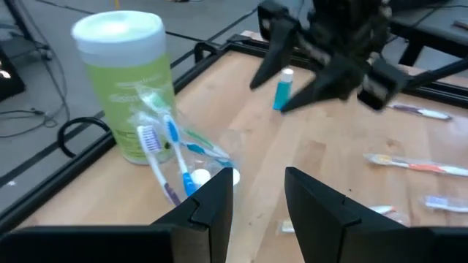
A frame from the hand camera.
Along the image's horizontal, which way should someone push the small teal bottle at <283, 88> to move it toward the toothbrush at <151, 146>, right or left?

Left

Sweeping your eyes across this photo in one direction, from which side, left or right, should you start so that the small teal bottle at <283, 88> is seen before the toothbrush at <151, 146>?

Right

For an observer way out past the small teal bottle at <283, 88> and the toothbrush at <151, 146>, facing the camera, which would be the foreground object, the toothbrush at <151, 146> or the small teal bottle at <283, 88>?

The small teal bottle

